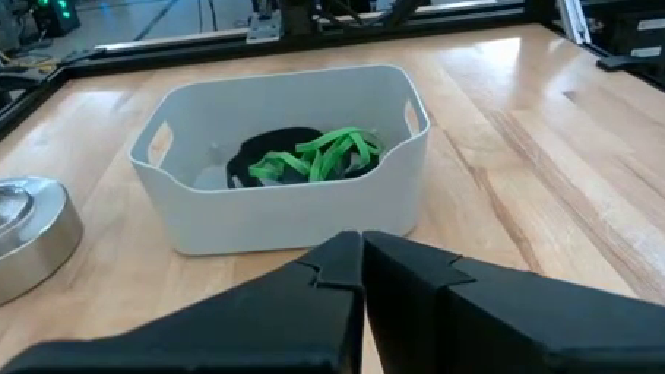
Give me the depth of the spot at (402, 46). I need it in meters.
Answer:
0.679 meters
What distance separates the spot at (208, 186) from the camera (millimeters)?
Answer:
402 millimeters
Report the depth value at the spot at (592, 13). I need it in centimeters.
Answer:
71.0 centimeters
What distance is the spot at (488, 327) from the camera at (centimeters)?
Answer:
5.4 centimeters
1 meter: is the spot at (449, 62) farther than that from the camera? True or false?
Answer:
false
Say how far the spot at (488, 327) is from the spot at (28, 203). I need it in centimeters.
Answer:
37.4 centimeters
